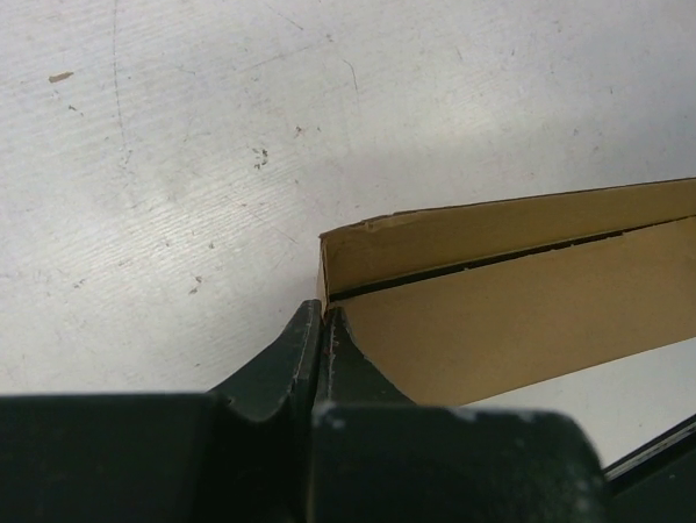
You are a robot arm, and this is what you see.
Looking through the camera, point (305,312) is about 132 mm away.
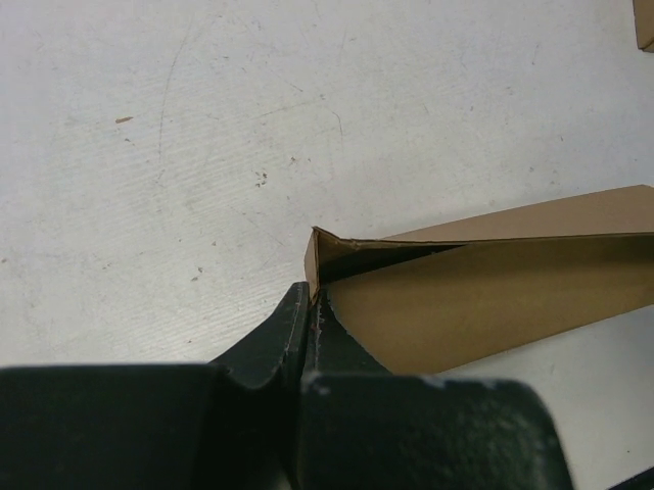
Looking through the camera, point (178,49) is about 309 mm away.
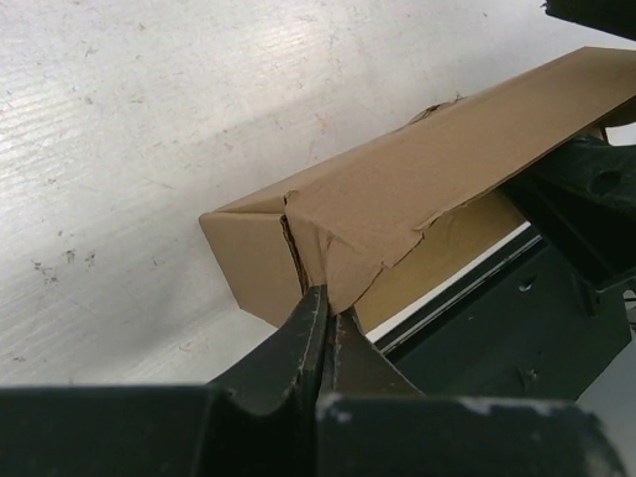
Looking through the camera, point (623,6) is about 204 mm away.
